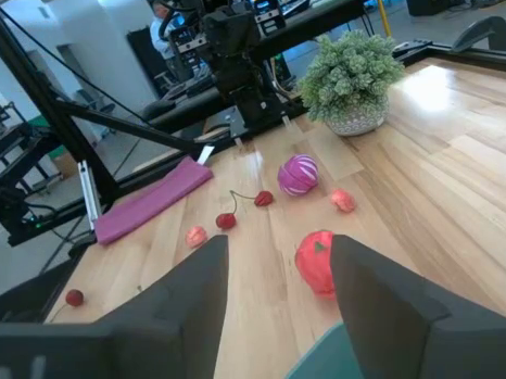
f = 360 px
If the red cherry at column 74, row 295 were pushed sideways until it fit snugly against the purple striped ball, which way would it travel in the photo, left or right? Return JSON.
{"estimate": "right"}
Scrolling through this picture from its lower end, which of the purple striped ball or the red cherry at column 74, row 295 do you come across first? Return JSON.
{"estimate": "the red cherry"}
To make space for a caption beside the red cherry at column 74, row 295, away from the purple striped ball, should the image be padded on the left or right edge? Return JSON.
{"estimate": "left"}
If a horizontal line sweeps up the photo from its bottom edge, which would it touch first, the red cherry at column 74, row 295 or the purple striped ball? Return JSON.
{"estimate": "the red cherry"}
